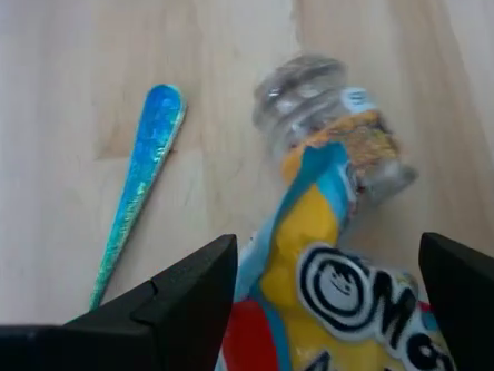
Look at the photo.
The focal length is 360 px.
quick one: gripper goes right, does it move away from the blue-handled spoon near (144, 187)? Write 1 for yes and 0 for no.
1
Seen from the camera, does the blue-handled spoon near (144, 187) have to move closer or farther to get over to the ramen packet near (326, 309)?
closer
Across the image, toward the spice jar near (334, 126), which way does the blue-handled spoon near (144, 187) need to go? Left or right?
right
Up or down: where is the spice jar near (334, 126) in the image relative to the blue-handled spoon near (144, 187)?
up
